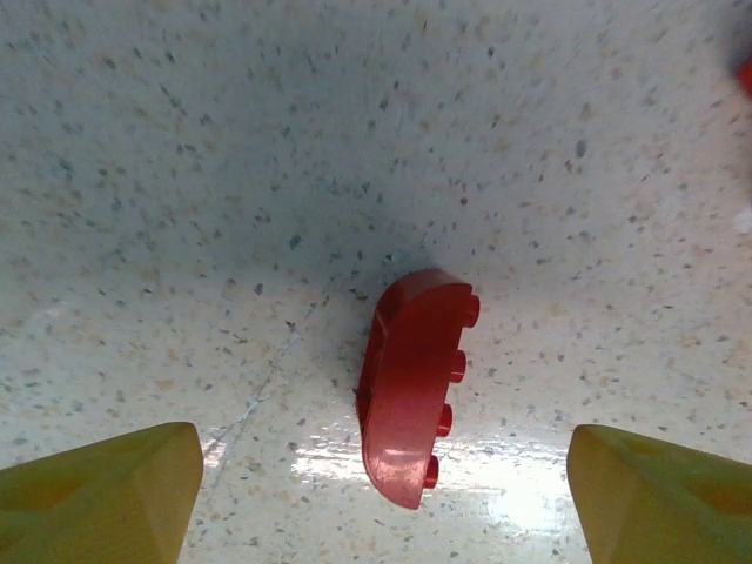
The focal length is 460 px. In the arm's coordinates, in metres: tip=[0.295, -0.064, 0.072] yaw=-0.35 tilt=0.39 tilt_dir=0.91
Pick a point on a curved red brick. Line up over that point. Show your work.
Curved red brick: at (411, 381)
Where the gripper would land: (370, 401)
Offset right in the image ≈ 0.011 m
Offset up in the image ≈ 0.005 m
Image right, in the arm's axes = (cos(yaw), sin(yaw)) = (cos(-0.35), sin(-0.35)) = (0.939, -0.343)
Image up, in the arm's axes = (-sin(yaw), cos(yaw)) = (0.343, 0.939)
Move = offset right · image right + offset up · image up = 0.011 · (0.939, -0.343) + 0.005 · (0.343, 0.939) = (0.012, 0.001) m
Target = tip + move = (0.295, -0.064) + (0.012, 0.001) = (0.307, -0.063) m
Distance to move = √(0.012² + 0.001²) = 0.012 m
Lined up already (within 0.02 m)? 0.012 < 0.02, so yes
